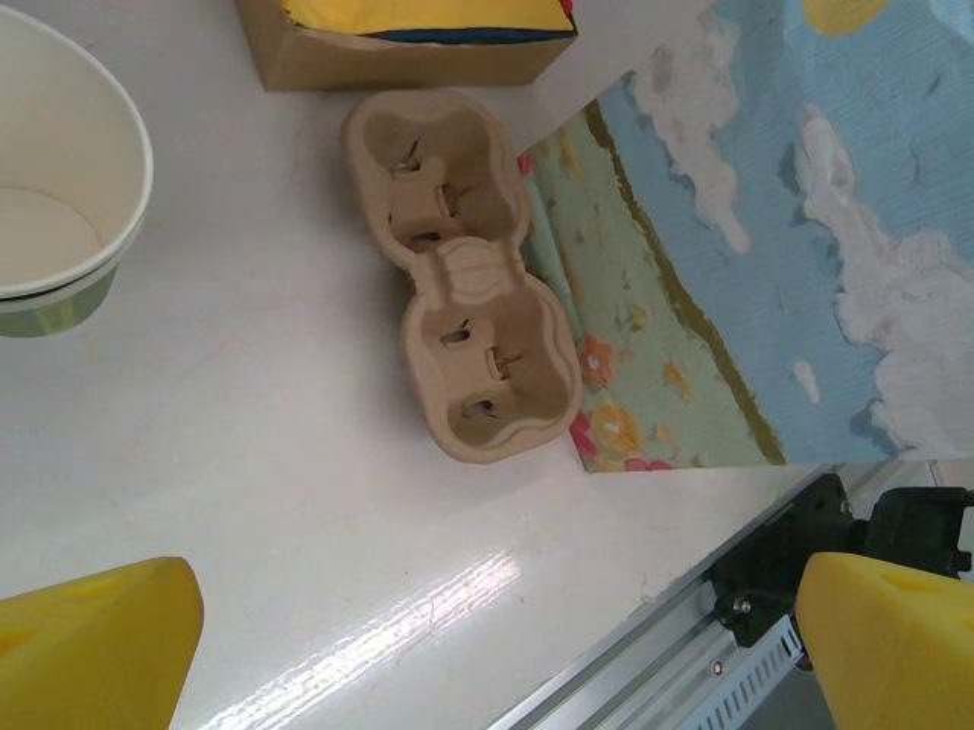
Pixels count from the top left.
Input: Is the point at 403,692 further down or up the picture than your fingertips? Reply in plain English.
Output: In the picture, the point at 403,692 appears further down.
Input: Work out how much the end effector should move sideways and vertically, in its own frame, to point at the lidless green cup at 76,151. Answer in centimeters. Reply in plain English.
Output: Move the gripper 15.8 cm left and 4.8 cm up.
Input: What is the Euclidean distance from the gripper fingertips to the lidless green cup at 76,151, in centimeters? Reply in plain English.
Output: Roughly 23.3 cm.
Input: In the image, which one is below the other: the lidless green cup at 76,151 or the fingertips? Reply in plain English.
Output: The fingertips appear below the lidless green cup at 76,151 in the image.
